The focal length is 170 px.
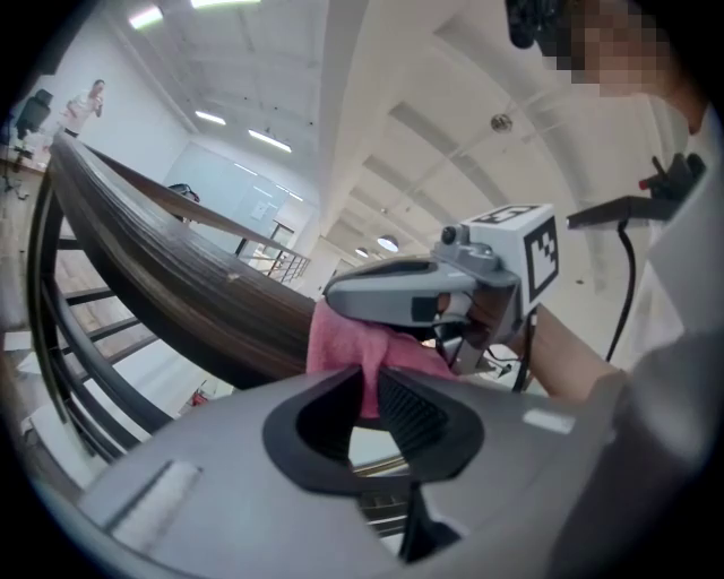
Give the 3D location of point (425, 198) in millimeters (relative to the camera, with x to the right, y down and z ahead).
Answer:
(1463, -1974, 3720)

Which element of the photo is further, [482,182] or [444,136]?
[482,182]

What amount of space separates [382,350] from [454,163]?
3.45 metres

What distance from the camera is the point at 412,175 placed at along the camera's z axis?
127.04 inches

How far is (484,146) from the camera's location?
180.5cm

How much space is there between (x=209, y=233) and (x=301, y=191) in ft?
8.70

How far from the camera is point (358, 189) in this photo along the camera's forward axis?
455.7 centimetres

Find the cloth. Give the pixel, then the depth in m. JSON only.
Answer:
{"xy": [365, 360], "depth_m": 0.111}

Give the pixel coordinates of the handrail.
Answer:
(170, 283)

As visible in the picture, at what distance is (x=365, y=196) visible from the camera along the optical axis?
184.13 inches

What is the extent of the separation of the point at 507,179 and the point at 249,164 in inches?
230.46

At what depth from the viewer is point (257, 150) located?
3.54 metres

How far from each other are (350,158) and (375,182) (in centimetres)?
165.1

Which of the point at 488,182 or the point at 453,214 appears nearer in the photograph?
the point at 488,182

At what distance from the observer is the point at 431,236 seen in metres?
5.04

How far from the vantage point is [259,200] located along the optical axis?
3.80m

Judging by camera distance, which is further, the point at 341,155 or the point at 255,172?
the point at 255,172

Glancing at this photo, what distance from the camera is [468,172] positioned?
2.41 m

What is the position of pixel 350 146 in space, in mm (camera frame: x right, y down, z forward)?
(-180, -1724, 1856)
